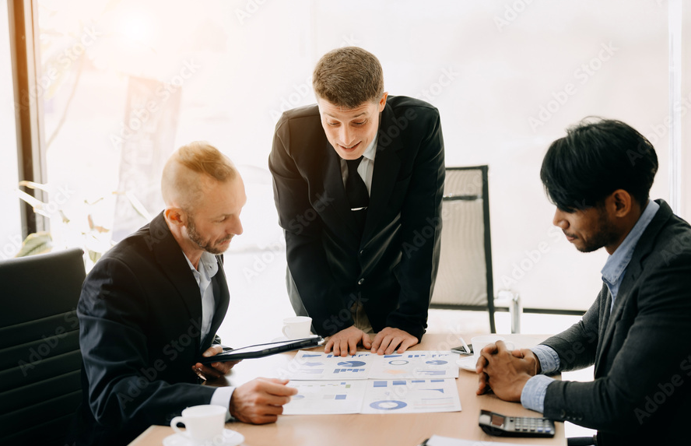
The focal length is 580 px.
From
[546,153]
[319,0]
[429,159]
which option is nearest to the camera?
[546,153]

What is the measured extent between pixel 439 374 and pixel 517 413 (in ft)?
0.89

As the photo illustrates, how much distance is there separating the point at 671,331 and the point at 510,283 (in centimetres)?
216

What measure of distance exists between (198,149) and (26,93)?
98.9 inches

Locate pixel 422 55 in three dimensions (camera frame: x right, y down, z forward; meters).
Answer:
(0.43, -0.95, 3.31)

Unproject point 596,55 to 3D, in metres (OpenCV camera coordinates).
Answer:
(1.30, -0.87, 3.00)

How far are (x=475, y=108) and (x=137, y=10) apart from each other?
2.19 metres

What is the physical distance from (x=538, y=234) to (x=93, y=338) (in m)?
2.46

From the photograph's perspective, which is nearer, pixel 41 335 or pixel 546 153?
pixel 546 153

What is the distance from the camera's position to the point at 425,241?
186 cm

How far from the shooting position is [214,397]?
118cm

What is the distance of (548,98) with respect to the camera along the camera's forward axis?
3.10 metres

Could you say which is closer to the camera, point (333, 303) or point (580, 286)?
point (333, 303)

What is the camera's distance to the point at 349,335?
1.67 m

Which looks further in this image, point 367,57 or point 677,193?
point 677,193

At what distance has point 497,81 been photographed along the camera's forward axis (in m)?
3.17

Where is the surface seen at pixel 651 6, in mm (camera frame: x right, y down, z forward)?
(1536, -1085, 2905)

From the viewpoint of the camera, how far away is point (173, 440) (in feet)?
3.50

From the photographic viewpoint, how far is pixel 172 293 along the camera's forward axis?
1430mm

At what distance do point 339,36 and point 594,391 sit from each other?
9.20 ft

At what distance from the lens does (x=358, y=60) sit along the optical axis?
166 centimetres

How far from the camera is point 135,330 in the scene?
1303 millimetres

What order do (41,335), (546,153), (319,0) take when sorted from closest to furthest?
1. (546,153)
2. (41,335)
3. (319,0)
